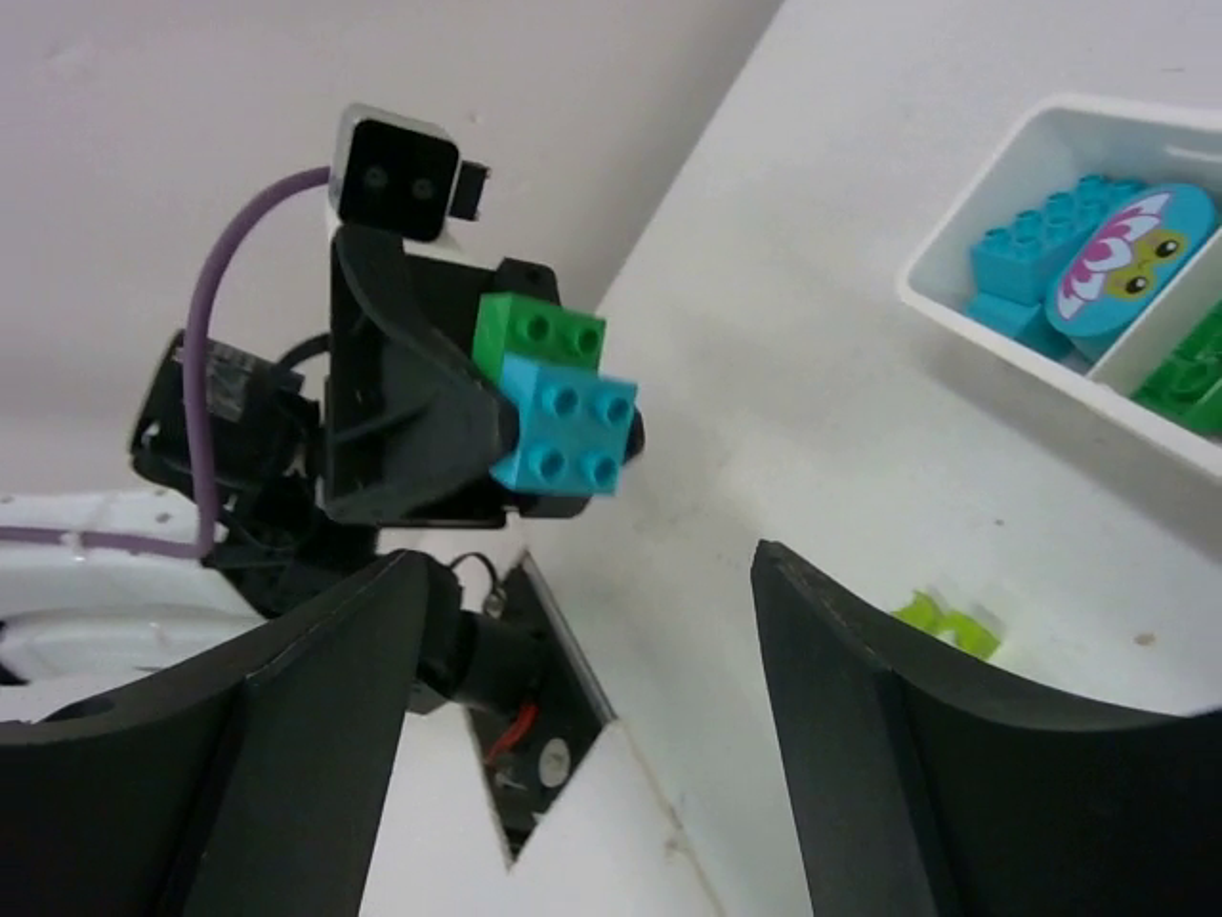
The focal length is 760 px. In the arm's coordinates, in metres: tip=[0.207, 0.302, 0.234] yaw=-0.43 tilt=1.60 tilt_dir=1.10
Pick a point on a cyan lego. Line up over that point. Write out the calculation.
Cyan lego: at (575, 411)
Where the gripper would land: (1082, 795)
Gap right in the image: about -0.008 m
Gap up in the image: about 0.051 m
Image right, in the arm's axes = (cos(yaw), sin(yaw)) = (cos(-0.43), sin(-0.43)) = (0.909, -0.417)
Image up, in the arm's axes = (-sin(yaw), cos(yaw)) = (0.417, 0.909)
Move = gap right * image right + gap up * image up = -0.008 * (0.909, -0.417) + 0.051 * (0.417, 0.909) = (0.014, 0.050) m
Goal = tip + move = (0.207, 0.302) + (0.014, 0.050) = (0.221, 0.352) m
Length of the move = sqrt(0.014^2 + 0.050^2) = 0.052 m
Already lined up (within 0.02 m)? 0.052 >= 0.02, so no
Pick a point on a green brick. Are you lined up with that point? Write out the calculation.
Green brick: at (524, 325)
Where the gripper would land: (1082, 795)
Gap right in the image: about -0.009 m
Gap up in the image: about 0.073 m
Image right, in the arm's axes = (cos(yaw), sin(yaw)) = (cos(-0.43), sin(-0.43)) = (0.909, -0.417)
Image up, in the arm's axes = (-sin(yaw), cos(yaw)) = (0.417, 0.909)
Move = gap right * image right + gap up * image up = -0.009 * (0.909, -0.417) + 0.073 * (0.417, 0.909) = (0.022, 0.070) m
Goal = tip + move = (0.207, 0.302) + (0.022, 0.070) = (0.229, 0.372) m
Length of the move = sqrt(0.022^2 + 0.070^2) = 0.073 m
Lined up (within 0.02 m)? 0.073 >= 0.02, so no
